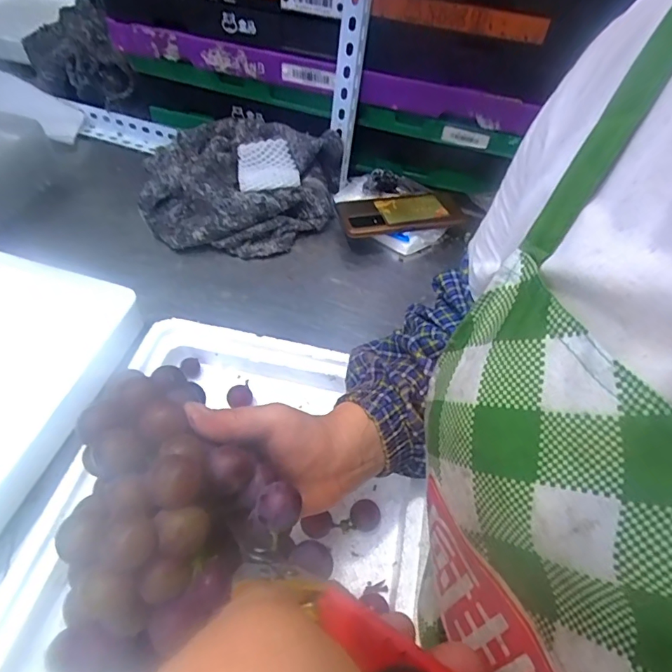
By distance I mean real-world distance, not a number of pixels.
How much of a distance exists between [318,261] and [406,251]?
11.7 centimetres

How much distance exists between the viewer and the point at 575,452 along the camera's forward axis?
176 mm

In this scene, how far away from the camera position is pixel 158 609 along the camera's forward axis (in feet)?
0.68

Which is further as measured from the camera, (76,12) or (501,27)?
(76,12)

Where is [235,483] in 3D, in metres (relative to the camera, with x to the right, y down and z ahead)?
(-0.053, 0.077, 0.237)

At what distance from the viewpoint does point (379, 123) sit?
2.020ft

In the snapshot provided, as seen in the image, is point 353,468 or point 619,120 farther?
point 353,468

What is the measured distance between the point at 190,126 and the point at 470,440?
67.8cm

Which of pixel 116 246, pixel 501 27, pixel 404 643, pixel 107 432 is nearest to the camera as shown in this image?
pixel 404 643

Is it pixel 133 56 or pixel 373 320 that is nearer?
pixel 373 320

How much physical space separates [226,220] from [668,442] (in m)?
0.53

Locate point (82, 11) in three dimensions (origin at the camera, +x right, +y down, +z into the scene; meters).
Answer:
(-0.381, -0.485, 0.690)

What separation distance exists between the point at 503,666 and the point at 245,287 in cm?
46.1

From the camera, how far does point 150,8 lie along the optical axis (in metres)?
0.61

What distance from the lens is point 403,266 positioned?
60.9 centimetres

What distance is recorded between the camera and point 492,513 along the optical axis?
0.20 meters

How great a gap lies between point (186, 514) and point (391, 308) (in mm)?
394

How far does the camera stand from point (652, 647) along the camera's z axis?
5.84 inches

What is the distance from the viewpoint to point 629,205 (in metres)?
0.19

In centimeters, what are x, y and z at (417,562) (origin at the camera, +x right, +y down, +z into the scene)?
(6.0, 16.9, 34.4)

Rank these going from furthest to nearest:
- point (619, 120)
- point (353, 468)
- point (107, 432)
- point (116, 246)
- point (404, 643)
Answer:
point (116, 246)
point (353, 468)
point (107, 432)
point (619, 120)
point (404, 643)

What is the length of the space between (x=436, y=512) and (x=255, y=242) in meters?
0.45

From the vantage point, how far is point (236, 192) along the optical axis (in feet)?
1.93
